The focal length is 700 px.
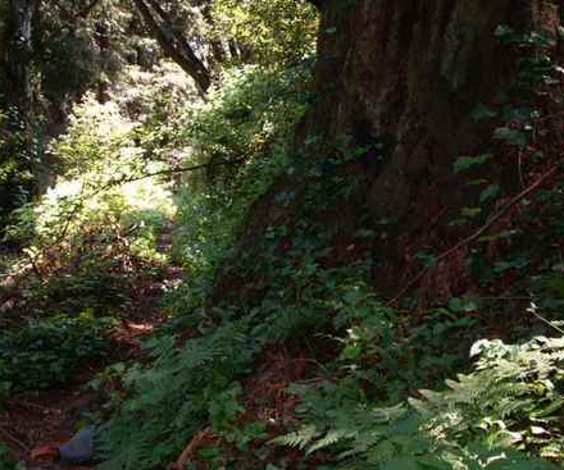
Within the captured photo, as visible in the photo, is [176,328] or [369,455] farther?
[176,328]

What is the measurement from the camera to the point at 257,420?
3.93 metres

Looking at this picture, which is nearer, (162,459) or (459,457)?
(459,457)

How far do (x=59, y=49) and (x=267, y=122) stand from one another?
912cm

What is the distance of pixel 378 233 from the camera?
5023mm

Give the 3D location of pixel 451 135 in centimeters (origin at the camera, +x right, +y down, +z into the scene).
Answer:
(119, -70, 488)

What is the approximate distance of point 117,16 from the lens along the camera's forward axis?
18524mm

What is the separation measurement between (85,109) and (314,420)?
49.2 ft

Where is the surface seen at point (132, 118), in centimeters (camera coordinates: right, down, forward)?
(-475, -371, 2208)

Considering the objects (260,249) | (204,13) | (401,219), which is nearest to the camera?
(401,219)

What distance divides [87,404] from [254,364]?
82.2 inches

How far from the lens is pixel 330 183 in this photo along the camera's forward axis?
5.64m

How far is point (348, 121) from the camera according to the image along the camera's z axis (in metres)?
5.71

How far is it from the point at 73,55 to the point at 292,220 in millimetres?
12685

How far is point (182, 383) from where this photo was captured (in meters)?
4.35

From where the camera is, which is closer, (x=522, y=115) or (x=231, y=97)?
(x=522, y=115)

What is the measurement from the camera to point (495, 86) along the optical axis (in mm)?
4784

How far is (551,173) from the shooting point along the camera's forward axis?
14.3 ft

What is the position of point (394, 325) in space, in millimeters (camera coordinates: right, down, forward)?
(642, 520, 4054)

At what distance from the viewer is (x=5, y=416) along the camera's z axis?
5.64m

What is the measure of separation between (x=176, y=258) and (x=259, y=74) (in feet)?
10.2

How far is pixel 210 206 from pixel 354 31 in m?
3.96

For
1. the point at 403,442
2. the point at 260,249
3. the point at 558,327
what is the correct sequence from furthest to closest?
1. the point at 260,249
2. the point at 558,327
3. the point at 403,442
